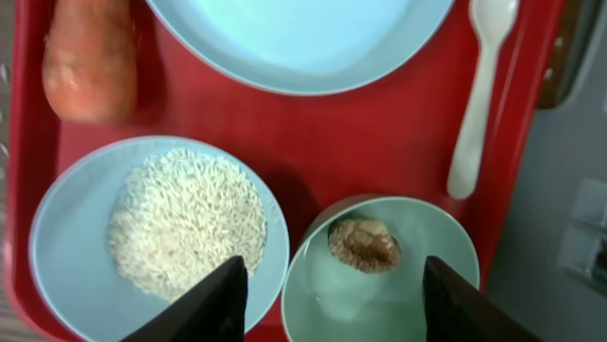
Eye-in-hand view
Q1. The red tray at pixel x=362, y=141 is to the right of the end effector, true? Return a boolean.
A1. true

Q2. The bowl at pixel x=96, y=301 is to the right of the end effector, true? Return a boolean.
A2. false

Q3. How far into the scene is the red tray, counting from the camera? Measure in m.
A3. 0.225 m

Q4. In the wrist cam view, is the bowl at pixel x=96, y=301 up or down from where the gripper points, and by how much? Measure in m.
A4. 0.082 m down

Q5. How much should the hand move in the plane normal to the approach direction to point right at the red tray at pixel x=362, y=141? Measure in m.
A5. 0.016 m right; 0.020 m down

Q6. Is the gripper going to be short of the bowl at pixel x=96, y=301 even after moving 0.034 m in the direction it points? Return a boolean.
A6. true

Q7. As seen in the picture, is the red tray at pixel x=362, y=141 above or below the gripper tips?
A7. above

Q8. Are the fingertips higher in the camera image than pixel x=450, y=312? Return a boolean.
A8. true

